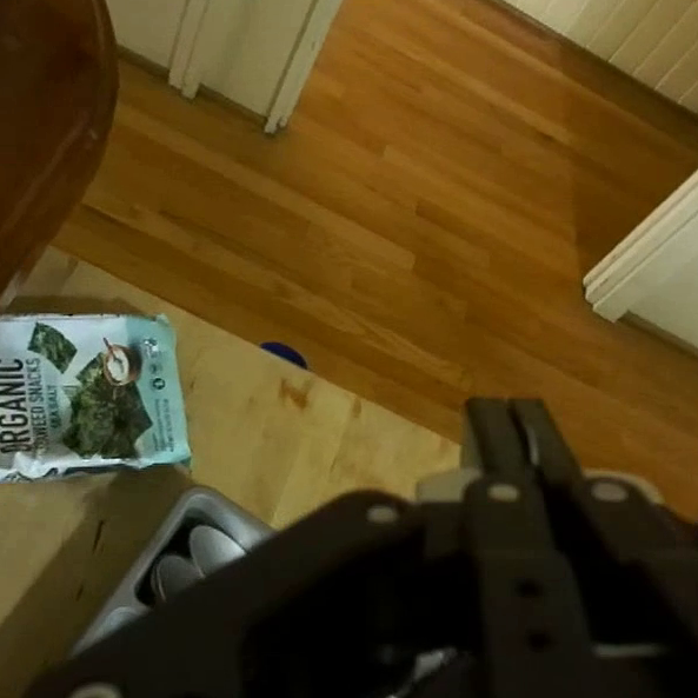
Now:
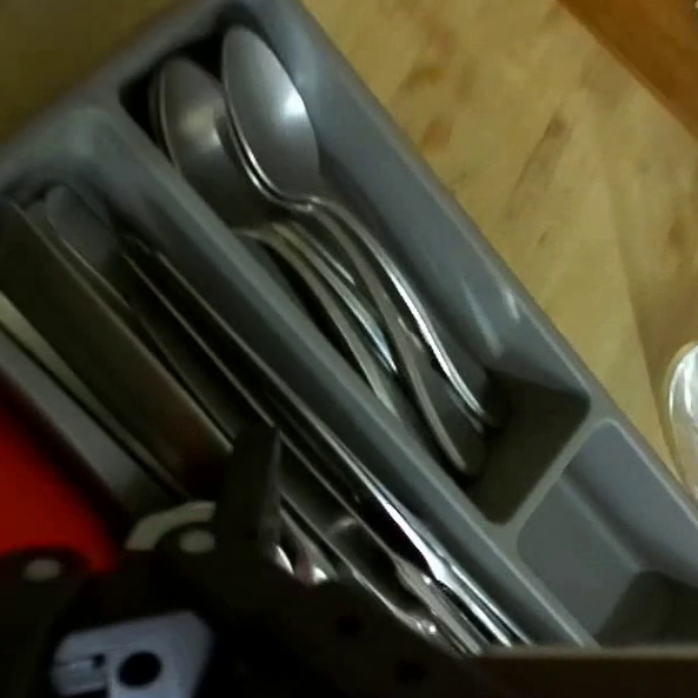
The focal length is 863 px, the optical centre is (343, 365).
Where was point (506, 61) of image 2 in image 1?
[438, 475]
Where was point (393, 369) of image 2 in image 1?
out of view
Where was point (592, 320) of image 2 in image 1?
hidden
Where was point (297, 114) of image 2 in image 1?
hidden
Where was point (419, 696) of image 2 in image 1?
on the gripper
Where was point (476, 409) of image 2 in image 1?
out of view
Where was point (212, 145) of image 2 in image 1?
hidden
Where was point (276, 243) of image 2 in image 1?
hidden
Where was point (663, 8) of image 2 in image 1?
[566, 319]
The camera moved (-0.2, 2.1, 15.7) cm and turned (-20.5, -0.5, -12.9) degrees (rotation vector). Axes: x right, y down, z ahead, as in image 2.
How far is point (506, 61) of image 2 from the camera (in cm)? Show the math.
Match in image 1: (438, 475)
Lens distortion: small
With the camera's turn undone = (438, 475) rotated by (20.5, 0.5, 12.9) degrees = (455, 185)
Parallax in y = 185 - 61 = 124 px
Pixels from centre = 185 - 365 = -180 px
Depth = (focal length · move down - pixels from centre · move ahead) / parallax = (863 · 2.1 - (-180) · 15.7) / 124 = (1812.3 - (-2826)) / 124 = 4638.3 / 124 = 37.4 cm
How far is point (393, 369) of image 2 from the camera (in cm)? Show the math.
Match in image 1: out of view, so can't triangulate
Estimated depth ≈ 30.1 cm
